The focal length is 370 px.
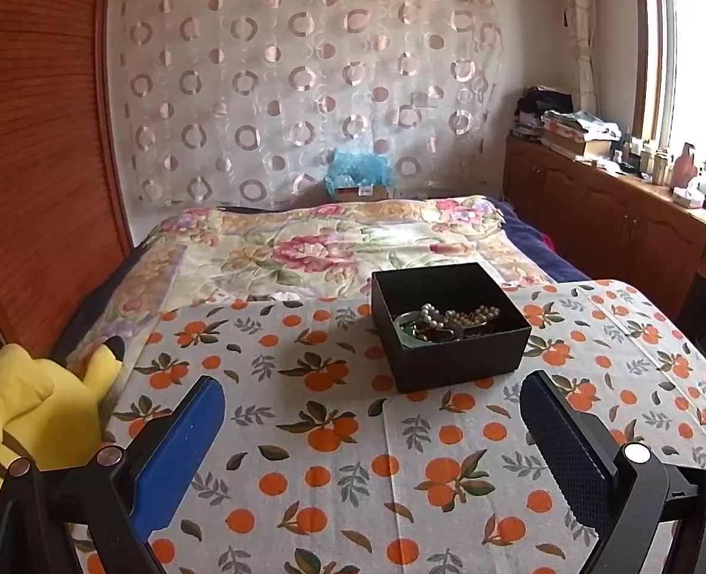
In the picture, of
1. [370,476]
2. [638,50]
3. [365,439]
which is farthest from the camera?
[638,50]

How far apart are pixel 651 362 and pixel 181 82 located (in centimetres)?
226.1

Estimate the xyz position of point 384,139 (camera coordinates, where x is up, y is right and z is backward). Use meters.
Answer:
(0.873, 0.182, -2.061)

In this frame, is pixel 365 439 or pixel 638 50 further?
pixel 638 50

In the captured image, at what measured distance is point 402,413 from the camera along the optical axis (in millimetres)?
308

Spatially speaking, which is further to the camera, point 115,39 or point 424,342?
point 115,39

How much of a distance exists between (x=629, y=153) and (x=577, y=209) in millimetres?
457

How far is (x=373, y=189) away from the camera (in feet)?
6.522

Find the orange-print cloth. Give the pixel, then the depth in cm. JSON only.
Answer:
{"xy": [350, 472], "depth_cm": 25.9}

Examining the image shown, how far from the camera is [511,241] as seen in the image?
4.151 ft

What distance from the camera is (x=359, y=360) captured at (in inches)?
14.38

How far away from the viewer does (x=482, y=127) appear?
203.2 centimetres

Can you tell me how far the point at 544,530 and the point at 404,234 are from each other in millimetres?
1181

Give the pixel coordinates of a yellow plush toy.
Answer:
(32, 418)

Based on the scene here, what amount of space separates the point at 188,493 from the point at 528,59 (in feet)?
8.452

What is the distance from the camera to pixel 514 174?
6.920 feet

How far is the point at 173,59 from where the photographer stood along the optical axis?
160.3 cm

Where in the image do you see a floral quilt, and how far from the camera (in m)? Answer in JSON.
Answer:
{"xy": [326, 243], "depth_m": 1.266}

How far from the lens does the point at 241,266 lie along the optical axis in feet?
3.712

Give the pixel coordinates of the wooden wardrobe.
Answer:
[14, 135]

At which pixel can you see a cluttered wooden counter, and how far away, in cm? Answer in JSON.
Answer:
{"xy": [645, 201], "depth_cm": 113.0}

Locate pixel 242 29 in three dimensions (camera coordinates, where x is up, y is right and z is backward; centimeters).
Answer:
(138.8, -62.6, -159.4)

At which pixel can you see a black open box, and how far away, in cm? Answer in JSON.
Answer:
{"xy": [449, 324], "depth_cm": 37.2}
